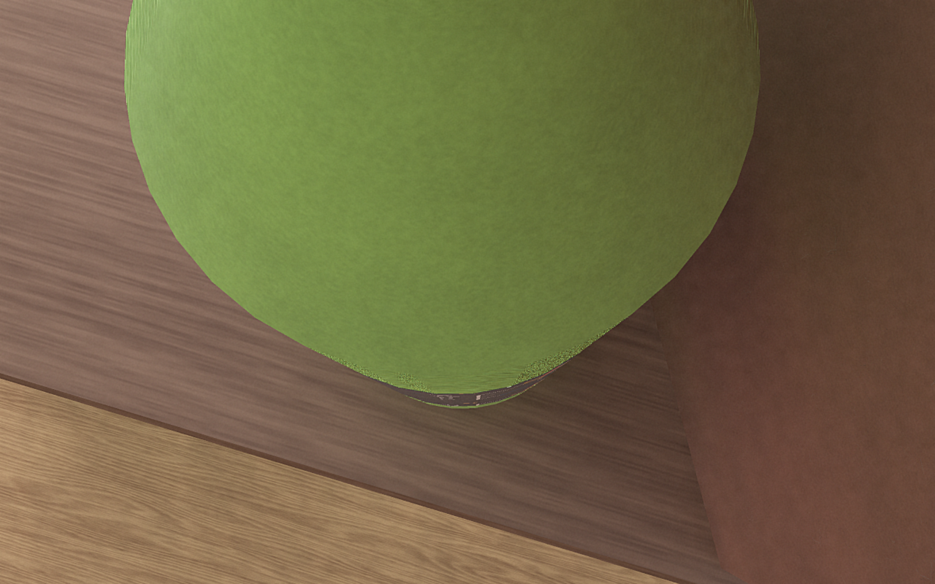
Compared with the surface at (741, 151), the surface at (793, 569) is farther from the lens by 13 cm.
The camera is separated from the surface at (486, 123) by 10 cm.
Of the surface at (668, 314) and the surface at (679, 169), nearest the camera position is the surface at (679, 169).
Between the surface at (509, 82) and the surface at (27, 526), the object deeper in the scene is the surface at (27, 526).
The estimated distance from the surface at (509, 82) to the surface at (27, 526) is 107 cm.
